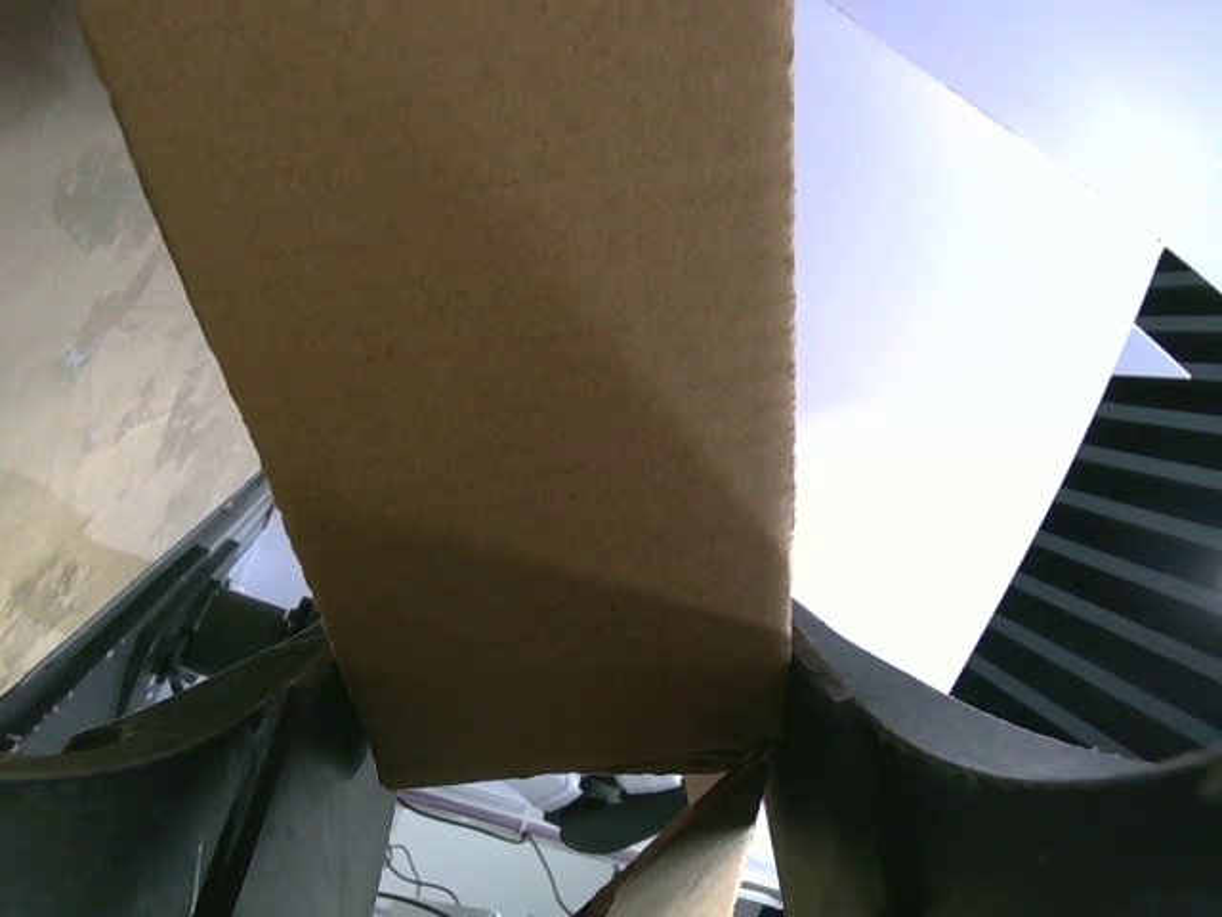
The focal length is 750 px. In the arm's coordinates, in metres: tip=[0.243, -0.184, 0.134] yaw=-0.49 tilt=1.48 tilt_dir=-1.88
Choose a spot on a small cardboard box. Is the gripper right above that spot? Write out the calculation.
Small cardboard box: at (482, 237)
Spot straight below the gripper: left of the picture
Error right in the picture ≈ 0.070 m
Error up in the picture ≈ 0.033 m
Picture right, in the arm's axes = (cos(yaw), sin(yaw)) = (cos(-0.49), sin(-0.49)) = (0.882, -0.471)
Picture up, in the arm's axes = (-sin(yaw), cos(yaw)) = (0.471, 0.882)
Move = error right × picture right + error up × picture up = 0.070 × (0.882, -0.471) + 0.033 × (0.471, 0.882) = (0.077, -0.004) m
New position = tip + move = (0.243, -0.184) + (0.077, -0.004) = (0.320, -0.188) m
Length of the move = √(0.077² + (-0.004)²) = 0.077 m
Lined up (within 0.02 m)? 0.077 ≥ 0.02, so no
